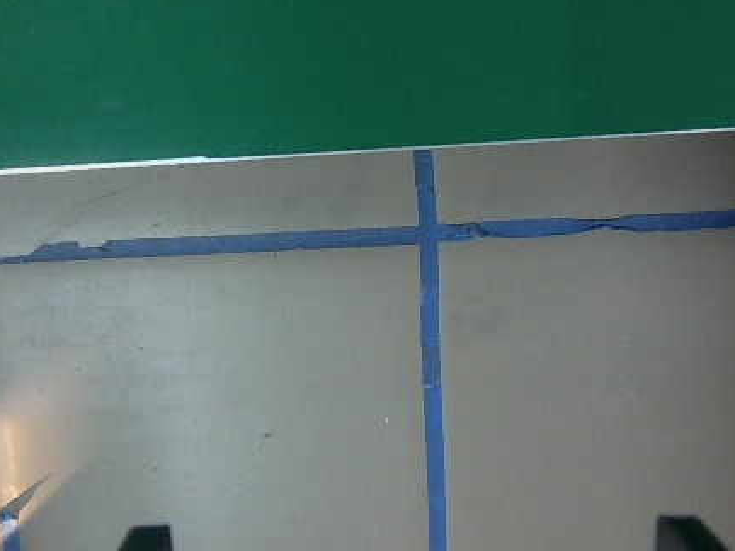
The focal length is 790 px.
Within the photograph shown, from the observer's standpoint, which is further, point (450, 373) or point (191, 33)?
point (450, 373)

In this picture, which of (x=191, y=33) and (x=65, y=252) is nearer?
(x=191, y=33)

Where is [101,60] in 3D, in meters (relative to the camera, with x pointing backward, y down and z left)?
(-0.343, -0.095, 0.117)

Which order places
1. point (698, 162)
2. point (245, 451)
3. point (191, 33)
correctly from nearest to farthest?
point (191, 33)
point (698, 162)
point (245, 451)

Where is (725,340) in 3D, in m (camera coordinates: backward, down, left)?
(-0.436, 0.036, -0.195)

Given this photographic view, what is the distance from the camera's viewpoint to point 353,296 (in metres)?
0.43

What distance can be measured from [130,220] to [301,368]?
0.407ft

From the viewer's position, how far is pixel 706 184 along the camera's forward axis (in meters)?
0.42

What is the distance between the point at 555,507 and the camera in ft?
1.49

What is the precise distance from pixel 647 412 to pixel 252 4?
300 millimetres

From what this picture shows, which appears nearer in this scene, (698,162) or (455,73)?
(455,73)

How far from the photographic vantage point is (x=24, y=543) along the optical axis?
46.0 cm

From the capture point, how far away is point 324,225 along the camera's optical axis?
42.7 centimetres

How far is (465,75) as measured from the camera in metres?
0.34

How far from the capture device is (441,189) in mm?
423

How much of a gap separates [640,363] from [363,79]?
0.22m

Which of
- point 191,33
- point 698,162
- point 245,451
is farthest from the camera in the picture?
point 245,451

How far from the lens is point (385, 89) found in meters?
0.34

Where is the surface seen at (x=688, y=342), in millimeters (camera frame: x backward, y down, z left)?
(-437, 37, -175)

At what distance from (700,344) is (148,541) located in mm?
371

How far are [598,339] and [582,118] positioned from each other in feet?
0.47

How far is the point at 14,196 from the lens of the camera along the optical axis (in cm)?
42.5

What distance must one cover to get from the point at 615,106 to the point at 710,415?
199 millimetres
